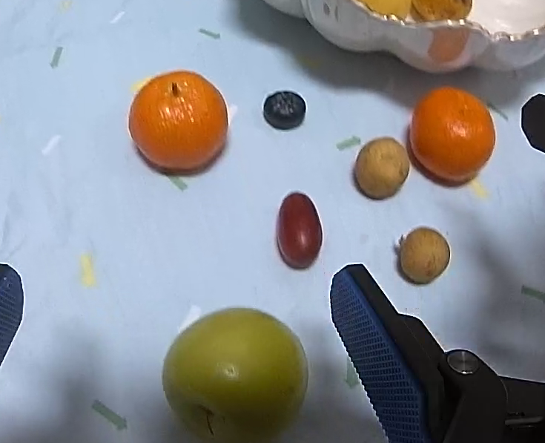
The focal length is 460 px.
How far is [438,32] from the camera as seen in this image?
0.617 feet

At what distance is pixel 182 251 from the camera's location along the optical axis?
0.635 ft

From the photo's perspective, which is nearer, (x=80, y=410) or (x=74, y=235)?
(x=80, y=410)

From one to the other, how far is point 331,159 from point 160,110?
0.087 m

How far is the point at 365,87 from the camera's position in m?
0.250

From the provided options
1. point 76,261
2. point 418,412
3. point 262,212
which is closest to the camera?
point 418,412

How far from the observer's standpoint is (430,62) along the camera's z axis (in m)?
0.217

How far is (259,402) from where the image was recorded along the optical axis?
0.129 meters

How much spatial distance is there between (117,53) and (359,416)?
0.772 feet

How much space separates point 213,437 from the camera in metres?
0.133

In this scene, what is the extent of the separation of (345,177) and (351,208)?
17 millimetres

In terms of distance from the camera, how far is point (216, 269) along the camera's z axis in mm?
191

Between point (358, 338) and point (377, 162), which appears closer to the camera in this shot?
point (358, 338)

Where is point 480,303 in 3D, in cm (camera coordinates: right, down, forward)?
(9.5, 3.9, 18.9)

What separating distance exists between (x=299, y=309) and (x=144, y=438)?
79 millimetres

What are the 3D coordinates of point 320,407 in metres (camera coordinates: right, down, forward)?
(0.021, 0.071, 0.165)

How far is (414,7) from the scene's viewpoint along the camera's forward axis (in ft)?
0.876

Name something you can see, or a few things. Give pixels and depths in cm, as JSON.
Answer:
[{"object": "blue tablecloth", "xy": [34, 59], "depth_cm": 24.4}, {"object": "green apple", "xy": [236, 376], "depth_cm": 12.9}]
